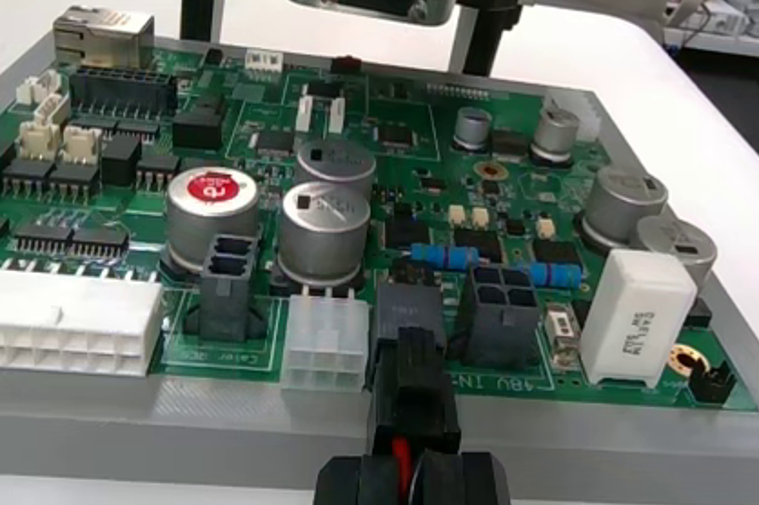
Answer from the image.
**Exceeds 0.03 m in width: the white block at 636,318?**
No.

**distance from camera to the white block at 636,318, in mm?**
127 mm.

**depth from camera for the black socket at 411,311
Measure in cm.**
12.8 cm.

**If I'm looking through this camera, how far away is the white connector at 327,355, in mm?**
120 mm.

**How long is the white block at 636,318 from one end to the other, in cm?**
2.5 cm.

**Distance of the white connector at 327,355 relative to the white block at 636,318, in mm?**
54 mm.

